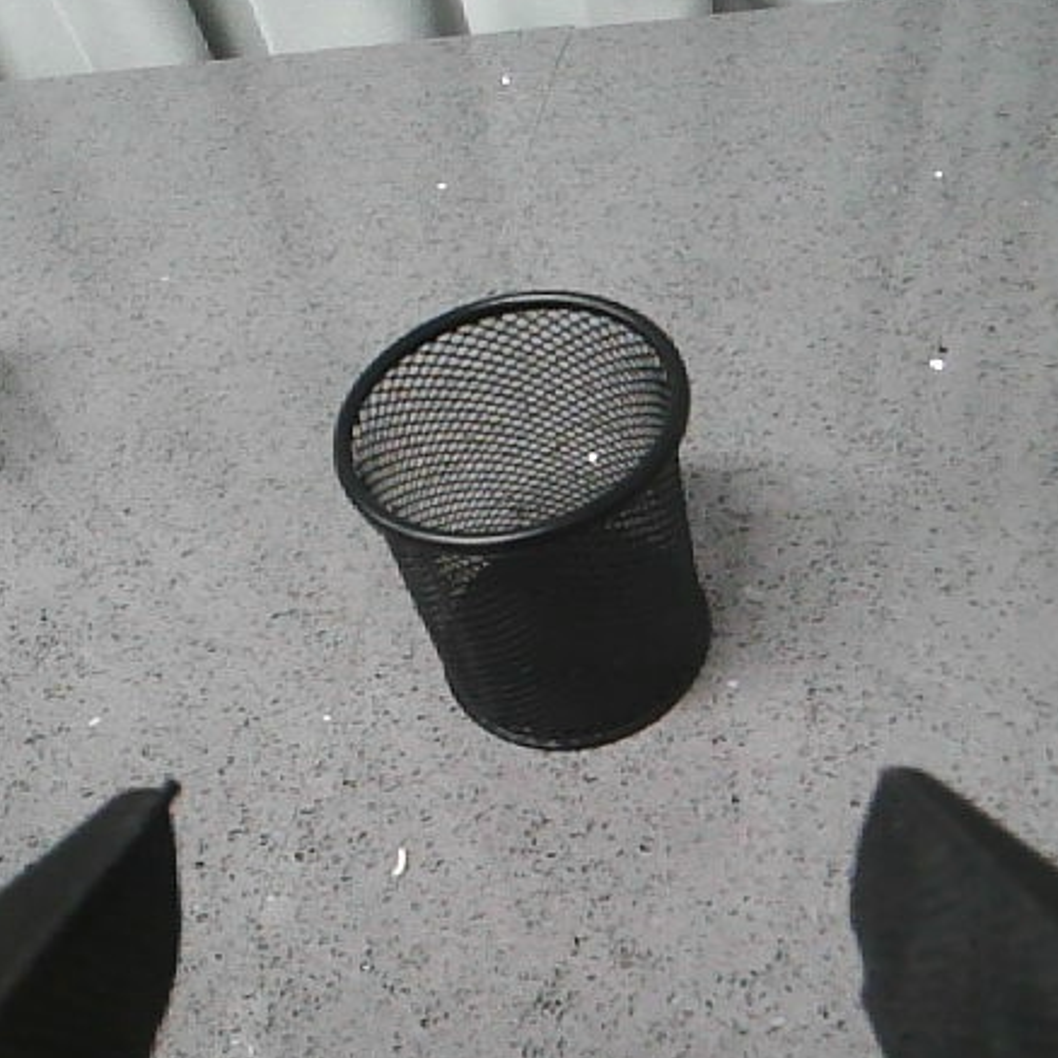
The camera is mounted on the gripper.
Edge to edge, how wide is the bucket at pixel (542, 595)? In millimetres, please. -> approx. 77mm
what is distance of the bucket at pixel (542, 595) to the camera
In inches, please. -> approx. 11.1in
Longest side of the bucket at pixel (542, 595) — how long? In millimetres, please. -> approx. 126mm
